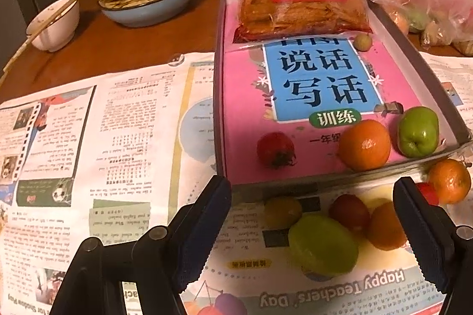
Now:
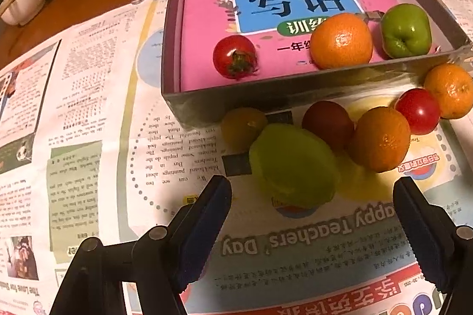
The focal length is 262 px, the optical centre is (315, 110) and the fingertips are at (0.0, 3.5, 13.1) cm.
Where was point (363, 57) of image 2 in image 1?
[381, 161]
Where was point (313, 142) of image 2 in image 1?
[338, 228]
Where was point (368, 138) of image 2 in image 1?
[381, 224]
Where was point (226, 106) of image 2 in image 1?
[269, 193]
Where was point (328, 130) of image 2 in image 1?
[350, 219]
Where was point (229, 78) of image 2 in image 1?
[271, 169]
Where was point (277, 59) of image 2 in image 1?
[309, 152]
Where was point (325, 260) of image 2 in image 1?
[340, 312]
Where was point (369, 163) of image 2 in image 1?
[379, 243]
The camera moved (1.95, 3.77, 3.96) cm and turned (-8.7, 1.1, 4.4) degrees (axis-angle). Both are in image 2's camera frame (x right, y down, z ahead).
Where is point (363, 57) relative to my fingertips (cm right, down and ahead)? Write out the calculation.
In image 1: (381, 161)
Lens distortion: small
Without the rotation = (381, 161) rotated by (8.7, -1.1, -4.4) degrees = (377, 116)
Parallax in y = 116 - 57 = 59 px
Pixels from centre = 116 - 110 = 6 px
Depth = (focal length × move down - pixels from centre × move ahead) / parallax = (262 × 3.77 - 6 × 3.96) / 59 = (987.74 - 23.76) / 59 = 963.98 / 59 = 16.3 cm
Right of the camera ≈ 3.1 cm
Down from the camera ≈ -3.4 cm
Offset = (right, down, depth) - fingertips = (3.1, -3.4, 16.3) - (0.0, 3.5, 13.1) = (3.1, -6.9, 3.2) cm
Is that point where the fingertips would close? no
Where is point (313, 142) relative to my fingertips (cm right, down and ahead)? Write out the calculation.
In image 1: (338, 228)
Lens distortion: too large to triangulate
Estimated depth ≈ 12.9 cm
Right of the camera = (x - centre x) × depth / focal length = (313 - 315) × 12.9 / 262 = -0.1 cm
Down from the camera = (y - centre y) × depth / focal length = (142 - 110) × 12.9 / 262 = 1.6 cm
Offset = (right, down, depth) - fingertips = (-0.1, 1.6, 12.9) - (0.0, 3.5, 13.1) = (-0.1, -1.9, -0.2) cm
Is that point where the fingertips would close? no
